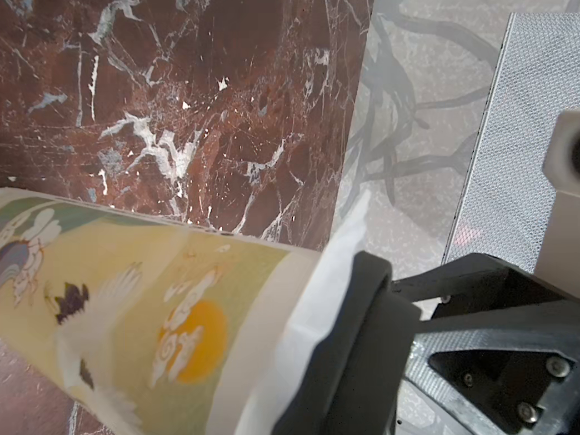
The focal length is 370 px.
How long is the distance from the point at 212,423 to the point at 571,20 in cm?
67.0

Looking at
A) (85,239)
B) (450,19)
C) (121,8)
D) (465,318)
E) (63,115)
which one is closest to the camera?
(85,239)

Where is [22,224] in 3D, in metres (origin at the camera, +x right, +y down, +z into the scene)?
(-0.103, 0.002, 0.135)

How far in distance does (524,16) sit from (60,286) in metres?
0.648

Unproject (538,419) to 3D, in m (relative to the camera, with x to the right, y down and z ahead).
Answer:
(0.096, 0.075, 0.149)

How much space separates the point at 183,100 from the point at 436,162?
1.832 ft

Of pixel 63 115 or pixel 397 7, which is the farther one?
pixel 397 7

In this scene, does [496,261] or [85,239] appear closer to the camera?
[85,239]

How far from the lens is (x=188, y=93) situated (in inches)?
11.02

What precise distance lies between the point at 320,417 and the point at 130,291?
0.200 ft

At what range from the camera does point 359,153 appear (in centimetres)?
76.7

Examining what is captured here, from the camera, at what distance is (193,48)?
27.6 centimetres

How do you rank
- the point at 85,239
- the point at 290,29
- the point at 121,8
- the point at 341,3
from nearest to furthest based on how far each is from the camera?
the point at 85,239 < the point at 121,8 < the point at 290,29 < the point at 341,3

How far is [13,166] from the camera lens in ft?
0.563

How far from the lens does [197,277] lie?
0.098 m

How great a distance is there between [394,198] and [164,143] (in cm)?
56.6

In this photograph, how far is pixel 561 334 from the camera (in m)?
0.141

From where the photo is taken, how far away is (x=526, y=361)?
0.154m

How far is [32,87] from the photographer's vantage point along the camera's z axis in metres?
0.175

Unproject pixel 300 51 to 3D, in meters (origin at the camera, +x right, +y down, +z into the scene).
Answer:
(0.009, -0.171, 0.440)

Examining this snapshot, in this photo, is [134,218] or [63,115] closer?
[134,218]

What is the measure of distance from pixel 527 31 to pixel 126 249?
0.632m

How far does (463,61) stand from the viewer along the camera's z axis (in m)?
0.686
